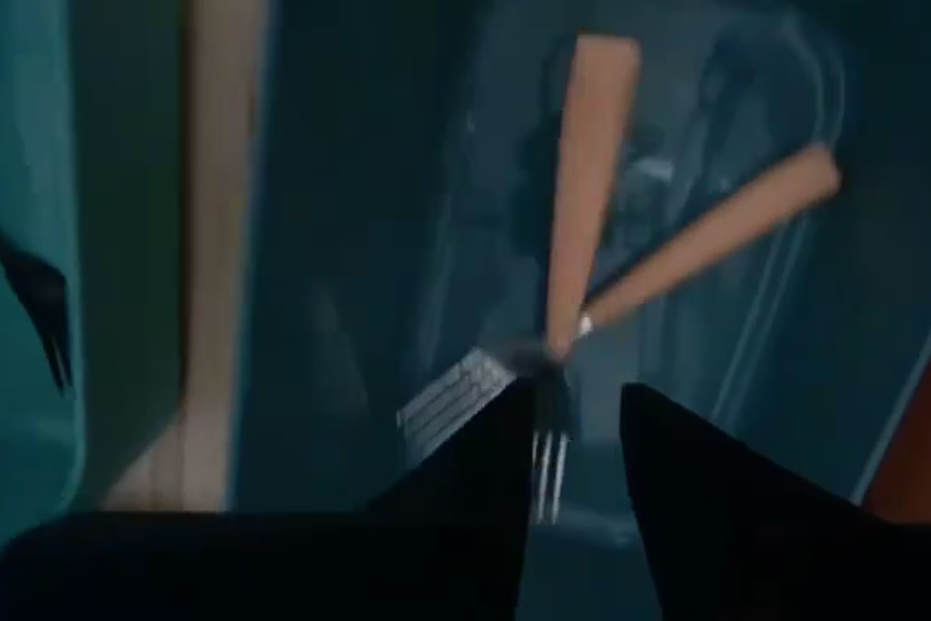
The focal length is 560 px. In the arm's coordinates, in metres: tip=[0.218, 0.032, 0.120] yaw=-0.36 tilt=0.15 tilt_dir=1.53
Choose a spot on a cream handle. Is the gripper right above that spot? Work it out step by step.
Cream handle: at (799, 181)
Spot straight below the gripper: (575, 295)
Offset right in the picture ~ 0.087 m
Offset up in the picture ~ 0.048 m
Picture right, in the arm's axes = (cos(yaw), sin(yaw)) = (cos(-0.36), sin(-0.36)) = (0.936, -0.352)
Picture up, in the arm's axes = (-sin(yaw), cos(yaw)) = (0.352, 0.936)
Move = offset right * picture right + offset up * picture up = 0.087 * (0.936, -0.352) + 0.048 * (0.352, 0.936) = (0.098, 0.014) m
Target = tip + move = (0.218, 0.032) + (0.098, 0.014) = (0.316, 0.046) m
Distance to move = sqrt(0.098**2 + 0.014**2) = 0.099 m
Lined up (within 0.02 m)? 0.099 >= 0.02, so no
